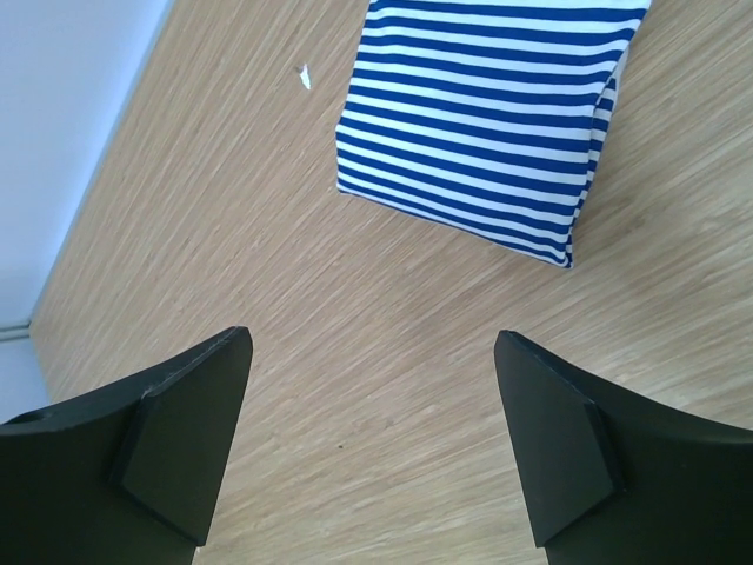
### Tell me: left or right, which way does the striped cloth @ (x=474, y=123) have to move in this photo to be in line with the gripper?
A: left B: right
A

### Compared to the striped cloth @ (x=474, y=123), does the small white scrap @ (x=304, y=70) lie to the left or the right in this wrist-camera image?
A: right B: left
B

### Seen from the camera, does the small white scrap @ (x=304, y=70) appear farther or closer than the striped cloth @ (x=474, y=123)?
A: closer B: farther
B

